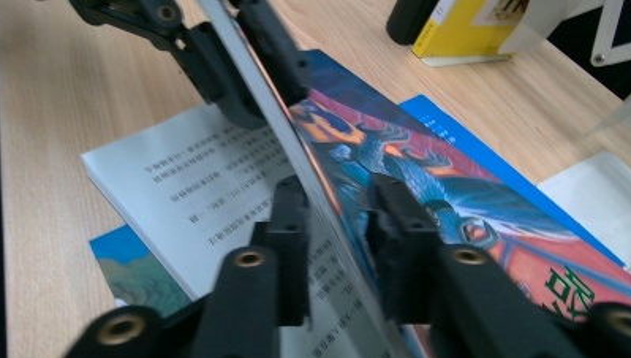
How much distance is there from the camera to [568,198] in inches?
11.31

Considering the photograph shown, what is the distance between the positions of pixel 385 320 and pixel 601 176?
339 mm

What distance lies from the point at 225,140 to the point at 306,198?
11.7cm

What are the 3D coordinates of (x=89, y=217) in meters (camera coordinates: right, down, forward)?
(-0.121, 0.021, 0.181)

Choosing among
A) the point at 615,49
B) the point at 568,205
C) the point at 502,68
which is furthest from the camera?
the point at 502,68

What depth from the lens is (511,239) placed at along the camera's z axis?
0.569 feet

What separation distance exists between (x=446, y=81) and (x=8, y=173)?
356mm

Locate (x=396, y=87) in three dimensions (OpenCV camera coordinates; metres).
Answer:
(0.075, -0.085, 0.320)

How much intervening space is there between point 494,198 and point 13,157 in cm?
27.0

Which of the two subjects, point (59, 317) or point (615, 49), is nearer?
point (59, 317)

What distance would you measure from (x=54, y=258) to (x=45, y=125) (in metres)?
0.09

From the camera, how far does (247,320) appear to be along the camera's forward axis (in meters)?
0.05

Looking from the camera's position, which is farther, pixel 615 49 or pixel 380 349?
pixel 615 49

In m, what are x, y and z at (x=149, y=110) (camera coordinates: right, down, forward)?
(-0.114, -0.047, 0.234)

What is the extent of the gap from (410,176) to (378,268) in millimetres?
104

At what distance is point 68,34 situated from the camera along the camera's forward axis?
0.846 feet

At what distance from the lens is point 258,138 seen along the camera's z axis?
20.6 centimetres

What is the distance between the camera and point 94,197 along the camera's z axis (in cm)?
18.8

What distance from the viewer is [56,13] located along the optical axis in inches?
10.54

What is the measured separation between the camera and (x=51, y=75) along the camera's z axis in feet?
0.76

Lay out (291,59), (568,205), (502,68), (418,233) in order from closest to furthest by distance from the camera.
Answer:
(418,233) < (291,59) < (568,205) < (502,68)

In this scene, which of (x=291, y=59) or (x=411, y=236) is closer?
(x=411, y=236)

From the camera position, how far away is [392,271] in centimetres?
7.9
